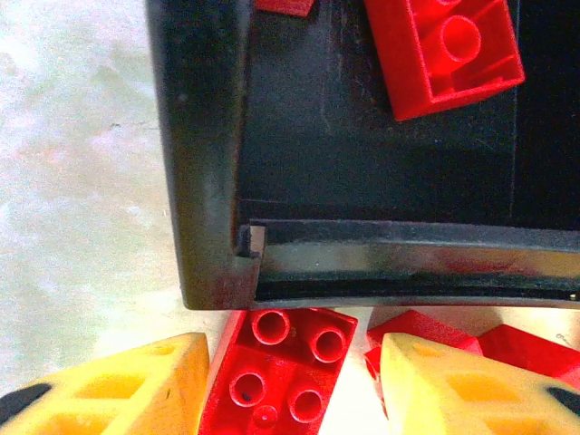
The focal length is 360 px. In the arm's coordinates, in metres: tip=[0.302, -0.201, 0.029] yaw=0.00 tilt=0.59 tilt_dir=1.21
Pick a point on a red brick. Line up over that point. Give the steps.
Red brick: pixel (276, 381)
Where the gripper would land: (294, 328)
Error right in the picture ≈ -0.005 m
Error up in the picture ≈ -0.013 m
Picture right, in the arm's axes = (cos(yaw), sin(yaw)) = (cos(0.00), sin(0.00)) = (1.000, 0.000)
Picture up, in the arm's axes = (-sin(yaw), cos(yaw)) = (0.000, 1.000)
Move = error right · picture right + error up · picture up = -0.005 · (1.000, 0.000) + (-0.013) · (0.000, 1.000) = (-0.005, -0.013) m
Target = tip + move = (0.302, -0.201) + (-0.005, -0.013) = (0.297, -0.214) m
Distance to move = √((-0.005)² + (-0.013)²) = 0.014 m
Lined up before moving (within 0.02 m)? 0.014 < 0.02, so yes
